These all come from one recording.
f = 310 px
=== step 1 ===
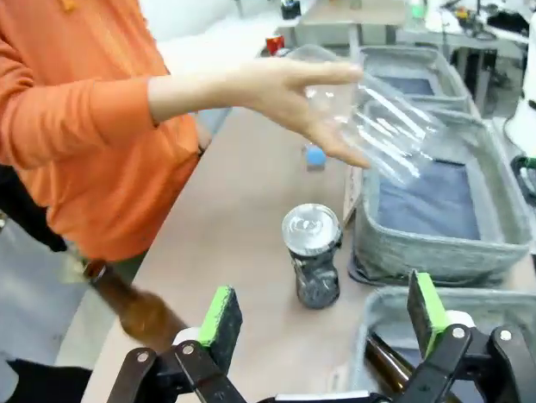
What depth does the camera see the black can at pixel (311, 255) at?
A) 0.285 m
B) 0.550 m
A
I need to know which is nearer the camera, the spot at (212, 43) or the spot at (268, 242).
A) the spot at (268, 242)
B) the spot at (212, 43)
A
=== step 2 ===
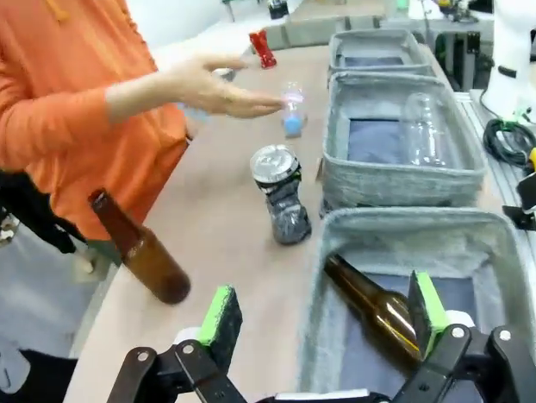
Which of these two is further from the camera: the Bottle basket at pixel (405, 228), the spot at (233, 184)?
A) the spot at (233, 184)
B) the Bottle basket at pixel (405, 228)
A
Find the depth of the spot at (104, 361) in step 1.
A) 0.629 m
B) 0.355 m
B
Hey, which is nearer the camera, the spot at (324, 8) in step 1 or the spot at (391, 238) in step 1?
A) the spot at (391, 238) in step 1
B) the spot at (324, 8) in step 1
A
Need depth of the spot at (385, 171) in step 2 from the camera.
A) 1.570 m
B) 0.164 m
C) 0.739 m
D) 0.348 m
D
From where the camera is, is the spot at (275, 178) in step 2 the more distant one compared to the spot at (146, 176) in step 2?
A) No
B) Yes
A
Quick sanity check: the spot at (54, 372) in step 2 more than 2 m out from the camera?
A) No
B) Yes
A
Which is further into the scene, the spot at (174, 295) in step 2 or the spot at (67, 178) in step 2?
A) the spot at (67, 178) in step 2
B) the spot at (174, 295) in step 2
A
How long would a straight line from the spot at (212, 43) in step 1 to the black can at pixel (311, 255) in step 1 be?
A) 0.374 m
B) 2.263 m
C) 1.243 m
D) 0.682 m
C
